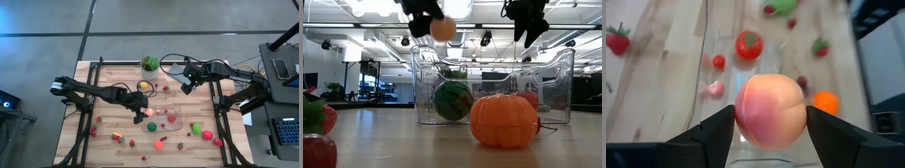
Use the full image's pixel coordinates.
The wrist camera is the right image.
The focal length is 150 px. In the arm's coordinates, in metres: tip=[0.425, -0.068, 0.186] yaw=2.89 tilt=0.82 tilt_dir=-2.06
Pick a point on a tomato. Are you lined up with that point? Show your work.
Tomato: pixel (749, 44)
Going straight down, the gripper lands at: (770, 111)
Offset right in the picture ≈ 0.004 m
Offset up in the picture ≈ 0.154 m
Picture right, in the arm's axes = (cos(yaw), sin(yaw)) = (cos(2.89), sin(2.89)) = (-0.969, 0.249)
Picture up, in the arm's axes = (-sin(yaw), cos(yaw)) = (-0.249, -0.969)
Move = offset right × picture right + offset up × picture up = 0.004 × (-0.969, 0.249) + 0.154 × (-0.249, -0.969) = (-0.042, -0.148) m
Goal = tip + move = (0.425, -0.068) + (-0.042, -0.148) = (0.383, -0.216) m
Length of the move = √((-0.042)² + (-0.148)²) = 0.154 m
Lined up (within 0.02 m)? 0.154 ≥ 0.02, so no
